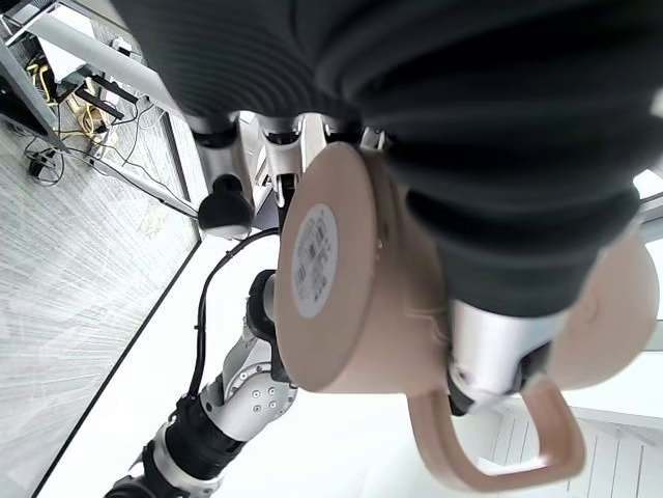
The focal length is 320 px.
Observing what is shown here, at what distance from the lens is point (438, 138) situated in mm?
52

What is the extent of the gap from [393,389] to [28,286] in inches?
67.19

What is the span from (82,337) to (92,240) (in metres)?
0.771

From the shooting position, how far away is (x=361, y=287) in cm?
7.8

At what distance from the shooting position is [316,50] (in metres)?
0.052

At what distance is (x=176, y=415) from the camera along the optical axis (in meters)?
0.295

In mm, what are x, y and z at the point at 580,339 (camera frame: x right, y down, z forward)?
(79, 23, 103)

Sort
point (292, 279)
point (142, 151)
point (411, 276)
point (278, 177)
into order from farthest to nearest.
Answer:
point (142, 151) → point (278, 177) → point (292, 279) → point (411, 276)

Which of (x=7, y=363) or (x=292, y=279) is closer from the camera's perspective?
(x=292, y=279)

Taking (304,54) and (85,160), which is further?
(85,160)

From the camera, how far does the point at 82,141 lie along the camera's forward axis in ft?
3.750

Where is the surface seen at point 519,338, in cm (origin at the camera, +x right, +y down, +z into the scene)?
(3.9, 1.5, 6.9)

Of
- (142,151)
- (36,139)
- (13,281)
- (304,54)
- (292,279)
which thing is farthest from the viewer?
(142,151)

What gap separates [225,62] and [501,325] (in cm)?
8.1

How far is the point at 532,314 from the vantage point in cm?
6.3

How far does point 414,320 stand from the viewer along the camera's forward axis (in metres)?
0.080

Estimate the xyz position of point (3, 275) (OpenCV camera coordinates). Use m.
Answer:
(-1.161, 0.020, 1.113)

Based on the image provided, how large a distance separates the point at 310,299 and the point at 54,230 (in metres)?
1.583

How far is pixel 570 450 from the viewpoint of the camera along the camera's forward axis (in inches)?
4.32

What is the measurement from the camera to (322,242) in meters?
0.097

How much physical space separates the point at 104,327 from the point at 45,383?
439mm

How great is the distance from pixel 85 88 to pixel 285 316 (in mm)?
1289
